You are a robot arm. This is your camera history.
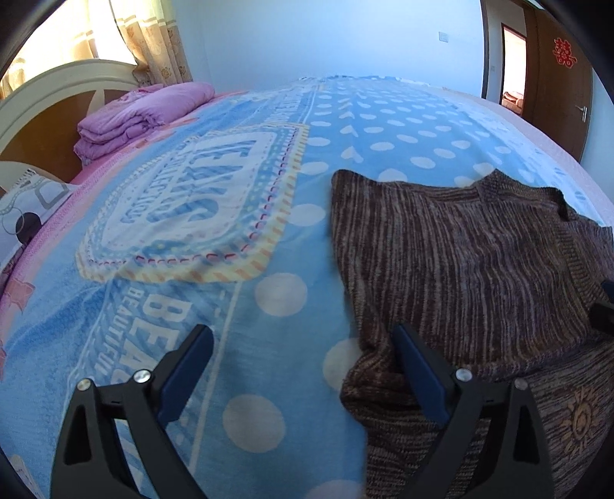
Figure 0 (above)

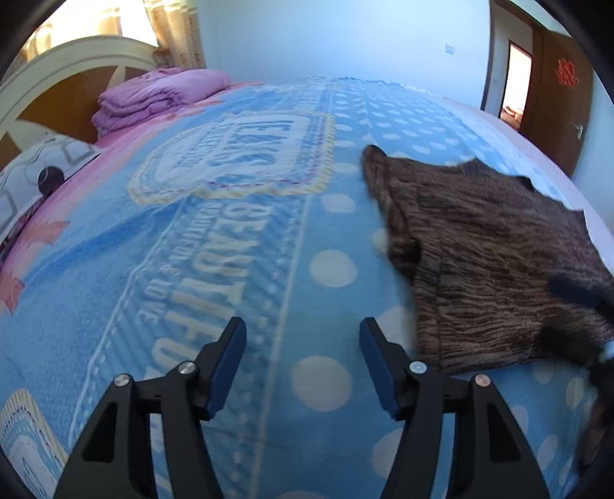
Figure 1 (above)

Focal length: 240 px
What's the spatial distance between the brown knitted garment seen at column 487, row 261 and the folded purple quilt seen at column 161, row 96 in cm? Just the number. 94.3
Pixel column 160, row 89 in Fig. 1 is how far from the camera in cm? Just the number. 53.8
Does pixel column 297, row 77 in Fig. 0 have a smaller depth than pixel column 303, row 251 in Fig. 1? No
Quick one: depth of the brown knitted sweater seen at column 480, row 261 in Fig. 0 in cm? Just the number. 12.1
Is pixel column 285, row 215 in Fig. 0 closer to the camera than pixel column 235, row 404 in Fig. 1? No
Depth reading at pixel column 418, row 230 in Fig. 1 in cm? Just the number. 16.5
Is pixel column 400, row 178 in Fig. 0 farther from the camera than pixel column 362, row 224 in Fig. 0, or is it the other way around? pixel column 400, row 178 in Fig. 0
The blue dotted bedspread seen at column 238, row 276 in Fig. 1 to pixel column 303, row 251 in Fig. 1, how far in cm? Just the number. 4.8
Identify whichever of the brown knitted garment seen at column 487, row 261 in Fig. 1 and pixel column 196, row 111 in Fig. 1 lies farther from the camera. pixel column 196, row 111 in Fig. 1
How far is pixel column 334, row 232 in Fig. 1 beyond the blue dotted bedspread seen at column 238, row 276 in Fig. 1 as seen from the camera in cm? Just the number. 2.5
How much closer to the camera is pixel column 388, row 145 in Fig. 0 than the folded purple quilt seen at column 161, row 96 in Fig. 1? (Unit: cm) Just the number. 29.8
